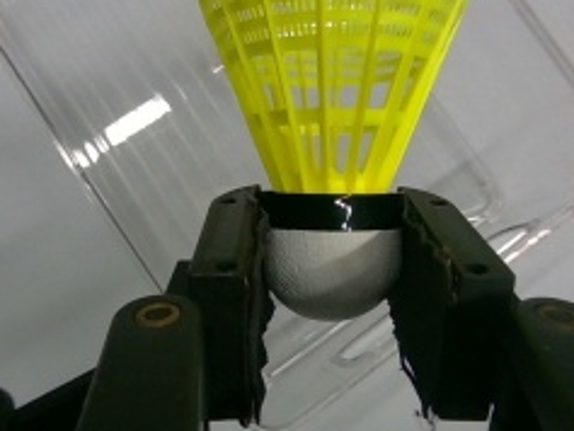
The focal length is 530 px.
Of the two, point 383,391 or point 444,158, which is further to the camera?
point 444,158

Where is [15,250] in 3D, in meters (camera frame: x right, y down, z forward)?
(-0.113, 0.015, 0.217)

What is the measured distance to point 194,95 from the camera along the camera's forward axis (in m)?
0.239

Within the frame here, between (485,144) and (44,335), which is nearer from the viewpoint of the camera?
(44,335)

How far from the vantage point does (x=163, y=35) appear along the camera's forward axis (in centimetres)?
24.1

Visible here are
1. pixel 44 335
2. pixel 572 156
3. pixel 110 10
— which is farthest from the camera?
pixel 572 156

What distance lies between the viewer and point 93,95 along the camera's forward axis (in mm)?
232

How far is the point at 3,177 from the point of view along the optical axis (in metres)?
0.221

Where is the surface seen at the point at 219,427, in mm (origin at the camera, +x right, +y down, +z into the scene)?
(-28, 88, 218)

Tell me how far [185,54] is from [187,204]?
7.0cm

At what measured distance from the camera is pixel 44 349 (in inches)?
8.39

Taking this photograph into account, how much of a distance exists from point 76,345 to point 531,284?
20.7 cm

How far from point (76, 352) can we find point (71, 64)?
0.412 feet

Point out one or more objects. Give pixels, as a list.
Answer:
- yellow shuttlecock (335, 59)

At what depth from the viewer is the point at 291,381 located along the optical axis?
0.742 ft

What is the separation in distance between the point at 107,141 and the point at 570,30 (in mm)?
241

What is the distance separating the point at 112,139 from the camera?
230mm

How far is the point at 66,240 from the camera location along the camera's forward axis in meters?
0.221
